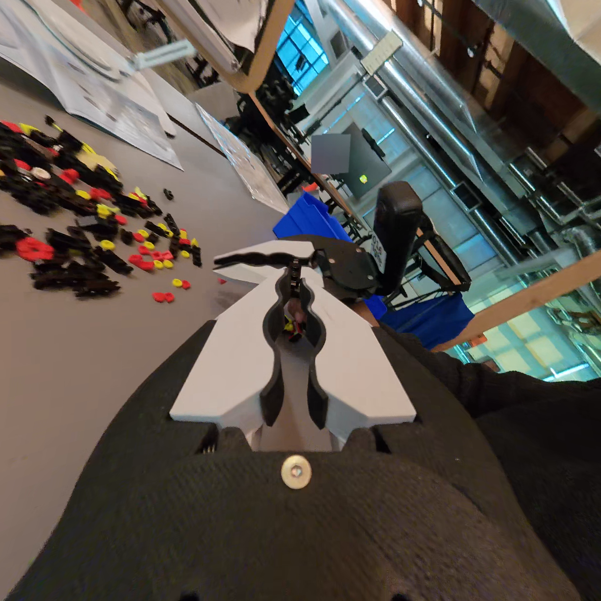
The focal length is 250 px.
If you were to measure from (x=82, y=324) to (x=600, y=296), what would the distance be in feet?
15.007

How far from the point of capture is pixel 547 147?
138.11 inches

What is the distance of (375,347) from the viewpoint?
3.36 inches

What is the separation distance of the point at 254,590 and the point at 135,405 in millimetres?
50

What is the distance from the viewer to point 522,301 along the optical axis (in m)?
2.343

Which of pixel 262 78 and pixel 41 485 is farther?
pixel 262 78

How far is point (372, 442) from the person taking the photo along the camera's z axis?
5.8cm

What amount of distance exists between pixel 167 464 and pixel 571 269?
10.580 feet

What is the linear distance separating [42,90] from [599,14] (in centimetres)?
319.2

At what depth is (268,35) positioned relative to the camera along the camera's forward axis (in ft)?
1.229

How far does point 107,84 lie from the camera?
1.079 feet

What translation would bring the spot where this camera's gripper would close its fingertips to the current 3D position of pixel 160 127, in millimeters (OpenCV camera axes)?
(-210, -245, 225)

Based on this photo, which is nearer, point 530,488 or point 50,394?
point 50,394

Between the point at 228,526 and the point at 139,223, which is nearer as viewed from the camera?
the point at 228,526

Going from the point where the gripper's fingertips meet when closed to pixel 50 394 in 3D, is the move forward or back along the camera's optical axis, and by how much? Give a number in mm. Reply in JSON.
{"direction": "back", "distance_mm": 27}

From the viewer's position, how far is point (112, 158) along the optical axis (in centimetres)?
26.1

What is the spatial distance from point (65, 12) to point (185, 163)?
9.37 inches

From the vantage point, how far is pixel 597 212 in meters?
2.799

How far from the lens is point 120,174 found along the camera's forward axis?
0.846ft

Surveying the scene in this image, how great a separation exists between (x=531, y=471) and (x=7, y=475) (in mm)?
354

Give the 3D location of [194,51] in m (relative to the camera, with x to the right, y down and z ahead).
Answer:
(-0.145, -0.341, 0.345)

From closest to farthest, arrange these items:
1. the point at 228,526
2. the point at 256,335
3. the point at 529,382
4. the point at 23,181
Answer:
the point at 228,526, the point at 256,335, the point at 23,181, the point at 529,382

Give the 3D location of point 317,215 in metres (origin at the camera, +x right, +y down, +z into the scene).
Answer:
(0.033, -0.163, 0.485)

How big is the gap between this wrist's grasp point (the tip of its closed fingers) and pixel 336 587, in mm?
129

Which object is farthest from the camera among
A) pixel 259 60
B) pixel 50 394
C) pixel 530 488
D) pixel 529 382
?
pixel 259 60

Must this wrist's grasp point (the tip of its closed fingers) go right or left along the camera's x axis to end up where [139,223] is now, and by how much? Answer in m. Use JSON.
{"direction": "left", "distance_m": 0.153}

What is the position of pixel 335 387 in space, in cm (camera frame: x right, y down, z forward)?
(1.0, 2.5, 7.2)
